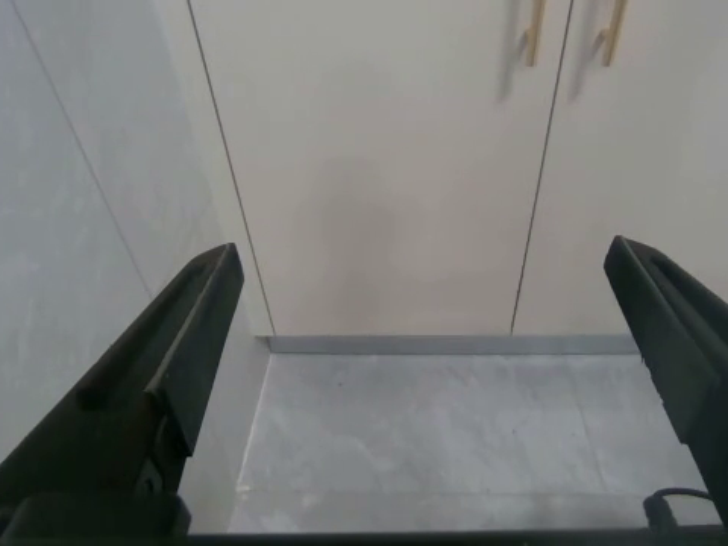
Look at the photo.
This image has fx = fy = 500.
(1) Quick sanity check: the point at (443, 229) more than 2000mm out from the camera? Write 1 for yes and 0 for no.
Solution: 0
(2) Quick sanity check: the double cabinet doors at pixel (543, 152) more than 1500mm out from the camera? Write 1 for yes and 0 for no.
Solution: 0
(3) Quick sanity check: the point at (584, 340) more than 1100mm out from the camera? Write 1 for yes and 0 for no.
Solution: 0
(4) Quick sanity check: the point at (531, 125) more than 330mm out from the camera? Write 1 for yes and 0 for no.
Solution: 1
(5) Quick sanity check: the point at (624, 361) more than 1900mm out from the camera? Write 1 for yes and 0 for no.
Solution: 0
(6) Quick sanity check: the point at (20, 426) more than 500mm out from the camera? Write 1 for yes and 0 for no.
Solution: 0
